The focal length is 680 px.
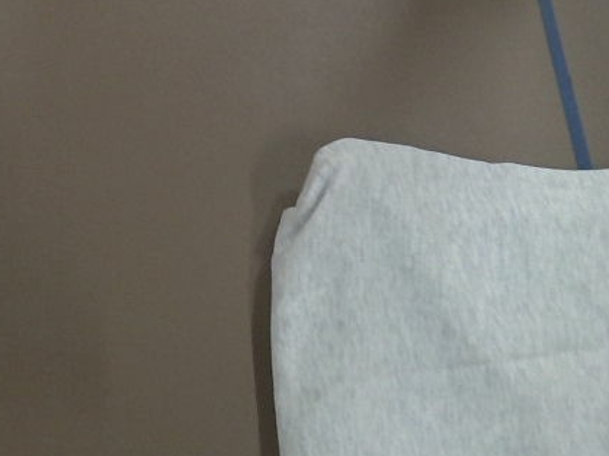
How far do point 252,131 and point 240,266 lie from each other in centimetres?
7.2

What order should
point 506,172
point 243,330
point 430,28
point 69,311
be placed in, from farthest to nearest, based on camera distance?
point 430,28 > point 506,172 > point 243,330 > point 69,311

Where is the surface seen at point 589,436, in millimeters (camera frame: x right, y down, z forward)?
(135, 99, 332)

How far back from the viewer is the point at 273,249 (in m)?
0.313

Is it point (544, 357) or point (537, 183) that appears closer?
point (544, 357)

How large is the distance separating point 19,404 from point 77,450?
0.098ft

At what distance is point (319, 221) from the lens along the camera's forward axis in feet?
1.005

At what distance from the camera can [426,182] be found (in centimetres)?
33.4

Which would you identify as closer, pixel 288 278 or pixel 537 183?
pixel 288 278

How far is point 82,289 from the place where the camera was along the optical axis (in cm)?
28.4

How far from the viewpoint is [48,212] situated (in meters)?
0.292

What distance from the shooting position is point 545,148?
0.391m

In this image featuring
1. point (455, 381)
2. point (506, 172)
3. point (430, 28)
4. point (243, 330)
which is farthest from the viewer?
point (430, 28)

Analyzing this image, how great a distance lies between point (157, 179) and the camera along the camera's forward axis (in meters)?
0.314

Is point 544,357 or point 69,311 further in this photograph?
point 544,357

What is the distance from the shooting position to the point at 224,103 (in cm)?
33.9

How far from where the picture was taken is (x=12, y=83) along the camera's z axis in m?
0.309

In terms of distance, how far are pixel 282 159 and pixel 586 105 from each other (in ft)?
0.627

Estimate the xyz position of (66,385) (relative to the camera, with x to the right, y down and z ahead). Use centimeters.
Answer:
(-9.8, 6.5, 26.8)

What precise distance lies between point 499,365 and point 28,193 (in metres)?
0.232

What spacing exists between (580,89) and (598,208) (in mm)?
80

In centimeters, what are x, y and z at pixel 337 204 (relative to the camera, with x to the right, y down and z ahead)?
(1.5, -1.1, 31.1)

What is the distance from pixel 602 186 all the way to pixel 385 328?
160mm
